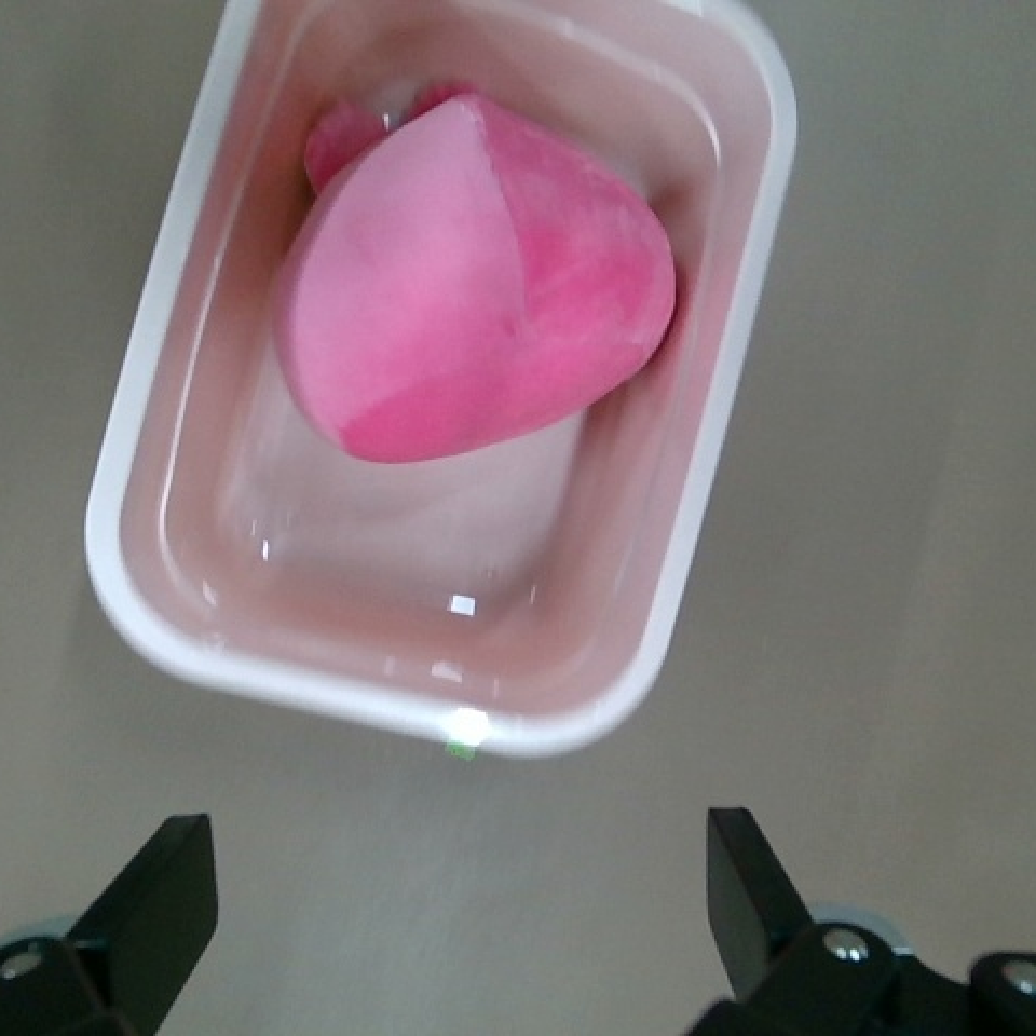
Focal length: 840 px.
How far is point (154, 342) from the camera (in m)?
0.315
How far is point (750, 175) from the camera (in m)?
0.368
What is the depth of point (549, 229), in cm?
34.9
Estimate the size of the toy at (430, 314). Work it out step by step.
Real size ≈ 18.2 cm
Opposite edges: (303, 409), (618, 175)
Size in pixels = √((618 − 303)² + (409 − 175)²) = 392 px
